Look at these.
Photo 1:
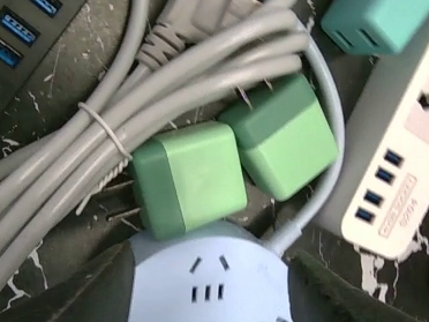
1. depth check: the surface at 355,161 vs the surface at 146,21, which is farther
surface at 355,161
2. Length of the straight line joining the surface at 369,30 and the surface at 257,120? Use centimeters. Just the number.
6.2
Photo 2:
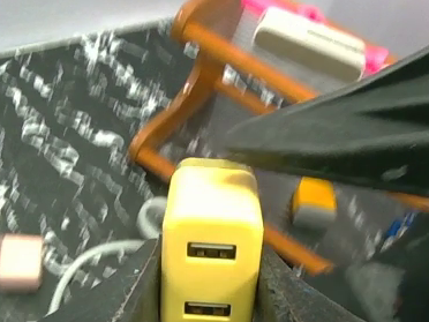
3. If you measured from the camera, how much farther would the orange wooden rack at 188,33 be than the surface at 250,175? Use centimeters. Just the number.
27.7
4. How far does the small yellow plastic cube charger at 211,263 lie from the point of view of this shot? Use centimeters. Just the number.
11.3
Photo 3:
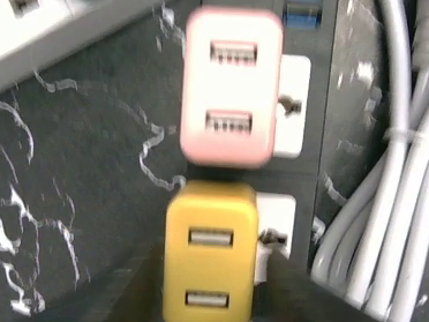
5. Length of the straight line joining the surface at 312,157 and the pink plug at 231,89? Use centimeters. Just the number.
5.6
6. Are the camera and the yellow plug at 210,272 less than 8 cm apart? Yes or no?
No.
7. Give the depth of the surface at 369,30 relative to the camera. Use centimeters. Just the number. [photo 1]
19.8
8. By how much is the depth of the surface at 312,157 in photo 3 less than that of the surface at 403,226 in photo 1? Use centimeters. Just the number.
6.8
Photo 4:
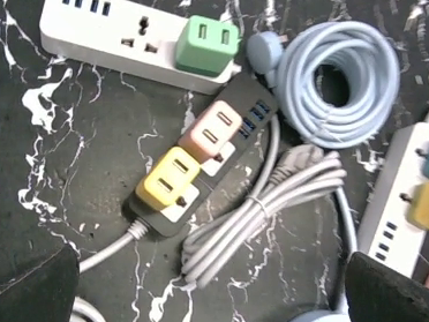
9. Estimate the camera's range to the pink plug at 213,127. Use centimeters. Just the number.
33.2
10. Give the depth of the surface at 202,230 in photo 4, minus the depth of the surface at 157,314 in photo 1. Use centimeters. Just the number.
17.4
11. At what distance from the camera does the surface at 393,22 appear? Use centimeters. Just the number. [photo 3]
17.9
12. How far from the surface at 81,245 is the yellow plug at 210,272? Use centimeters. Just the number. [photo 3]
10.0
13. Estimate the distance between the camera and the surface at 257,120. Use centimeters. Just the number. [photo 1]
19.4
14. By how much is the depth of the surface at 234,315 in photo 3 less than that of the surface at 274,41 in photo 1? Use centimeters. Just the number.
5.6
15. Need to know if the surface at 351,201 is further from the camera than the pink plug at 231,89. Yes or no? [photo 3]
Yes.
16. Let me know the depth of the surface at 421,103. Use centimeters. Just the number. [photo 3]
16.9
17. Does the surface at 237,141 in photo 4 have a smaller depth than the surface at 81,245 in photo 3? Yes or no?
No.
